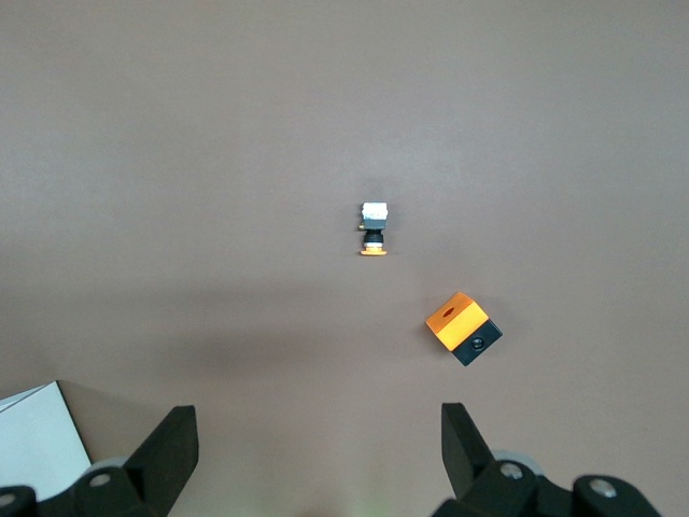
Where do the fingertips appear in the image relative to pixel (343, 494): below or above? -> above
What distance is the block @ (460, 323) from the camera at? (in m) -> roughly 0.577m
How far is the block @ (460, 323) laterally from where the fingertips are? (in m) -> right 0.171m
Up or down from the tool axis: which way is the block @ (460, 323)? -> down
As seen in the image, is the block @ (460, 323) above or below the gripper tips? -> above
